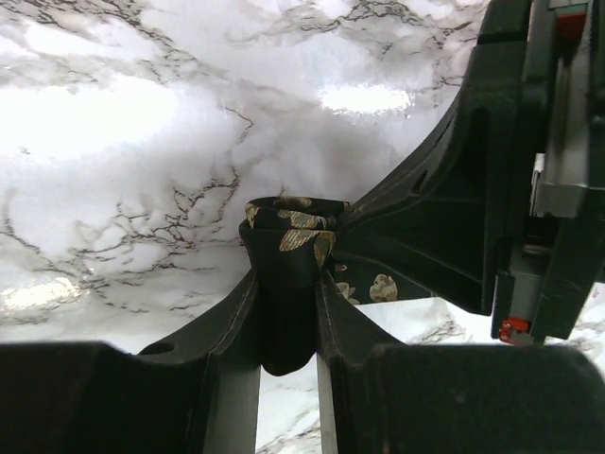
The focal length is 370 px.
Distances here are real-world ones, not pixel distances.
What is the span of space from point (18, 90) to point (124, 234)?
67 millimetres

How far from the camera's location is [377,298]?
0.196 metres

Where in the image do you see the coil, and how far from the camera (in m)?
(288, 232), 0.120 m

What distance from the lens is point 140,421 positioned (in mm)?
47

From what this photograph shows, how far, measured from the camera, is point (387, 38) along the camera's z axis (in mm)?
192

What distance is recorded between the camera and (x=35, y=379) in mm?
32

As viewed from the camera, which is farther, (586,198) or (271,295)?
(271,295)

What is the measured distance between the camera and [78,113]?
14.9 cm

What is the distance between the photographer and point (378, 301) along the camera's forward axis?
0.648 feet

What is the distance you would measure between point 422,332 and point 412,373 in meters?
0.229

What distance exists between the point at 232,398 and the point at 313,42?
162mm

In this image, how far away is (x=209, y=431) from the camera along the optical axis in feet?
0.216

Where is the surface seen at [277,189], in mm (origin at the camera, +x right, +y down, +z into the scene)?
(-14, -21, 187)

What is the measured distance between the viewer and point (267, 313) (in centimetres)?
12.5

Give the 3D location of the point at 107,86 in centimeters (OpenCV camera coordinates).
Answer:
(-8.1, -6.0, 15.1)

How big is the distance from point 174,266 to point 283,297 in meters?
0.077

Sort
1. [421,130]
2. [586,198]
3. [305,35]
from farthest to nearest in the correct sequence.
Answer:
[421,130] → [305,35] → [586,198]

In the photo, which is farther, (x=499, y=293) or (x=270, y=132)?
(x=270, y=132)
